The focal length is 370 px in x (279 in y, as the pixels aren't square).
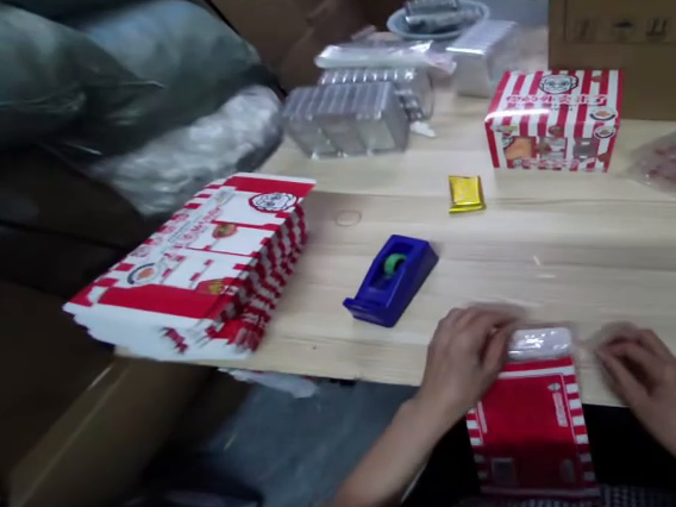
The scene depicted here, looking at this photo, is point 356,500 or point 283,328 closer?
point 356,500

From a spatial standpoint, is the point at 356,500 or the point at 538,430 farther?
the point at 538,430

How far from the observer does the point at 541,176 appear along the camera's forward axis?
0.572 m

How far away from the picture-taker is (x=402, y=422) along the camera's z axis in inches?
13.78

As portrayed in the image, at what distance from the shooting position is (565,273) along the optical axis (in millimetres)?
449

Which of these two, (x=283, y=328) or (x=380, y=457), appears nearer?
(x=380, y=457)

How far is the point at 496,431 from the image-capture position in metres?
0.384

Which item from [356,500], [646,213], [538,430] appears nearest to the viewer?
[356,500]

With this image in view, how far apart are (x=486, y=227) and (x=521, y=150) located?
0.614ft

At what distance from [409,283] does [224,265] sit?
0.695 feet

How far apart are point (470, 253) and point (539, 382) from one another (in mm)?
262

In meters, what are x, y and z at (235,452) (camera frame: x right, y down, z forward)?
(-0.247, 0.724, 1.259)

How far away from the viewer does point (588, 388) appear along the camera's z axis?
1.208 ft

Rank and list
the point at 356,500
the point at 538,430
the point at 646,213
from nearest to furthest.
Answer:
the point at 356,500
the point at 538,430
the point at 646,213

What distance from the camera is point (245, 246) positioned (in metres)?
0.520

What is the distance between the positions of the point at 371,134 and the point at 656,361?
66.2 centimetres

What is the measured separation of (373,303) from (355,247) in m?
0.182

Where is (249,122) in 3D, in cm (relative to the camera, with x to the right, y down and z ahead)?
(-19.2, -41.6, 103.1)

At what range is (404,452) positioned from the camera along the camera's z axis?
0.332 metres

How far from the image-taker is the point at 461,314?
0.390m

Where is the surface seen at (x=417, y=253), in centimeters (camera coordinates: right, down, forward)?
(10.3, -0.1, 51.1)

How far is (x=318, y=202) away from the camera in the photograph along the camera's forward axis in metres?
0.747

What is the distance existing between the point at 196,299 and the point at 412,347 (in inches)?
9.79
